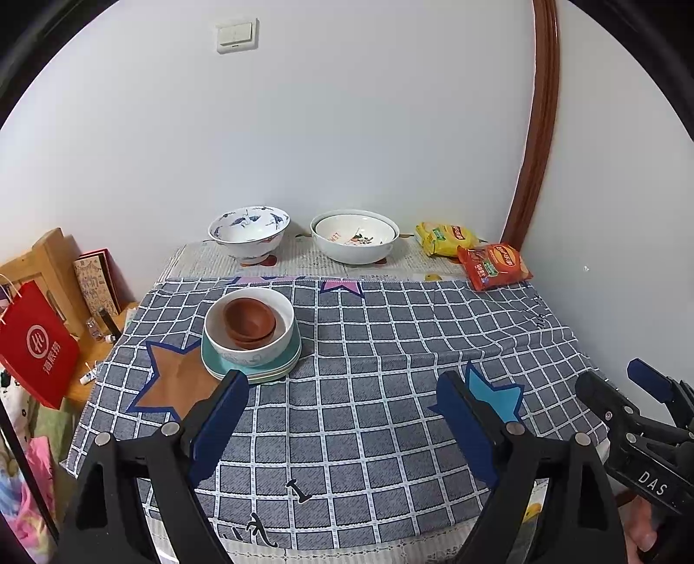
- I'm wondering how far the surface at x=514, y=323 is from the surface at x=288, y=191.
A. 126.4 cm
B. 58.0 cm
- B.
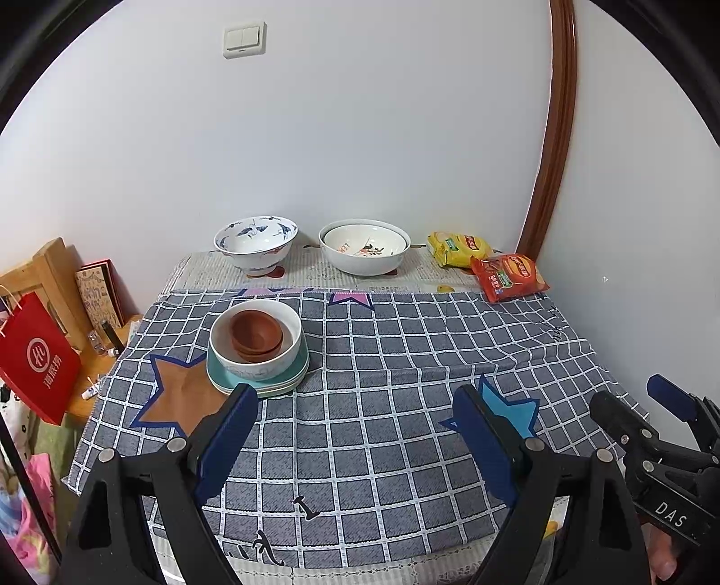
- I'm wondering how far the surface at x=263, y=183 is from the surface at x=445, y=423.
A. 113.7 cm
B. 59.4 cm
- B.
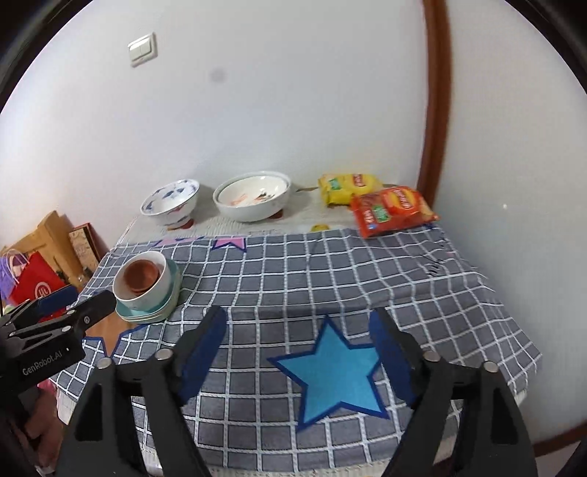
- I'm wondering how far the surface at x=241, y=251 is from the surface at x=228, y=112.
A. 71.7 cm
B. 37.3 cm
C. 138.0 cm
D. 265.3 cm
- B.
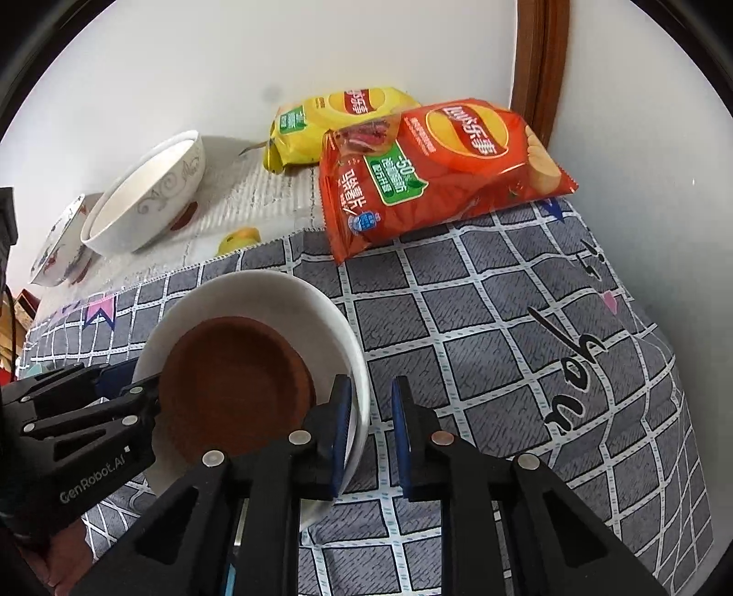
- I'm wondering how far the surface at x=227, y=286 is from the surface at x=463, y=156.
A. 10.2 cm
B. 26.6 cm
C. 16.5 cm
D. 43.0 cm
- C.
